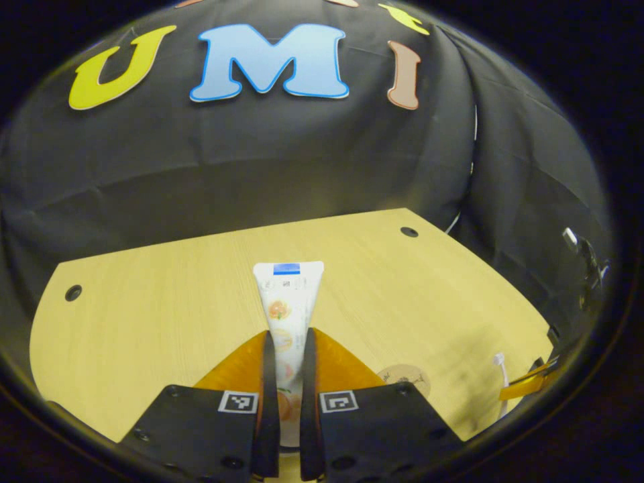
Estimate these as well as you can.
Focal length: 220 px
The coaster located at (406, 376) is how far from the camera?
10 inches.
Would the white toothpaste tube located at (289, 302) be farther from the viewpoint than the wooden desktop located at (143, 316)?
No.
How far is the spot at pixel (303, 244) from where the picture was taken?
21 inches.
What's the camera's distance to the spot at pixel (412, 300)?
16 inches.
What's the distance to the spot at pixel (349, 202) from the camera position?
28 inches.
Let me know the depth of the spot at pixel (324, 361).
4 inches.
